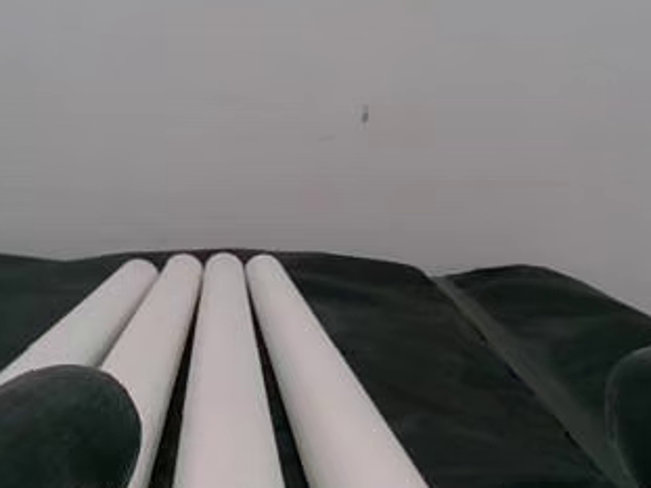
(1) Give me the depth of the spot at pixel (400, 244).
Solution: 65.3 cm.
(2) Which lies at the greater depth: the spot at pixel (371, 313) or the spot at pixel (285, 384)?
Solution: The spot at pixel (371, 313).
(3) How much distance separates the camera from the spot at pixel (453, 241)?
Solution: 65.9 cm.
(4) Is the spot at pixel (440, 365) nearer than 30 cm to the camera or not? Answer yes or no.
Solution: No.
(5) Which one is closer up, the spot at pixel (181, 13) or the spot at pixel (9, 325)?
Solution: The spot at pixel (9, 325).
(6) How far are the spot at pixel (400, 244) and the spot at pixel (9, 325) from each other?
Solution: 31.5 cm.
